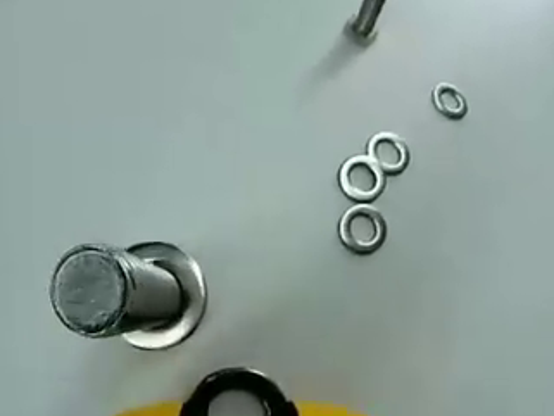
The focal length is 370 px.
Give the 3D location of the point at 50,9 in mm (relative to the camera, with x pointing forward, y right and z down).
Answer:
(159, -125, -120)

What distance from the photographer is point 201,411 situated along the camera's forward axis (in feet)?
0.376

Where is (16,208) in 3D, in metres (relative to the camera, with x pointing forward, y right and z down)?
(0.129, -0.112, -0.003)

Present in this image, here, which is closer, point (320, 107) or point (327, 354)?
point (327, 354)

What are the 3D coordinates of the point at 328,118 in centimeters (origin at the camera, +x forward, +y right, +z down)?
(15.2, 2.3, -3.8)

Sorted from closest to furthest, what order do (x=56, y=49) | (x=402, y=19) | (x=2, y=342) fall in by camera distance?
1. (x=2, y=342)
2. (x=56, y=49)
3. (x=402, y=19)

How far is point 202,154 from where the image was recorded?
14.2cm

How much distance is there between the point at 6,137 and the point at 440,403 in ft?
0.754

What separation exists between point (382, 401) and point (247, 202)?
0.310 ft

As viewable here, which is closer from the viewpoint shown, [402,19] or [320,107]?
[320,107]

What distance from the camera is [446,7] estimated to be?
0.603 feet

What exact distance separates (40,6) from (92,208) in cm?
14.1

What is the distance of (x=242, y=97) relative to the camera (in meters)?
0.151

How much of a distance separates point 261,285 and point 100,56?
13.1 centimetres

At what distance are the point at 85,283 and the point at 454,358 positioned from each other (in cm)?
14.1

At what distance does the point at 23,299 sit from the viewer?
0.120m

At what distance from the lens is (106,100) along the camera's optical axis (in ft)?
0.476

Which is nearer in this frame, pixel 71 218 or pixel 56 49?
pixel 71 218

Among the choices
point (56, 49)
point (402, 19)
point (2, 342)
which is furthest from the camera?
point (402, 19)

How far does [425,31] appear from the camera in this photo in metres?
0.174

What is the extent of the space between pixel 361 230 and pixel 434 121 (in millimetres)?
67

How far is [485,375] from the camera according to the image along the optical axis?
0.430 ft

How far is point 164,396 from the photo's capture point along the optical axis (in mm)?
117
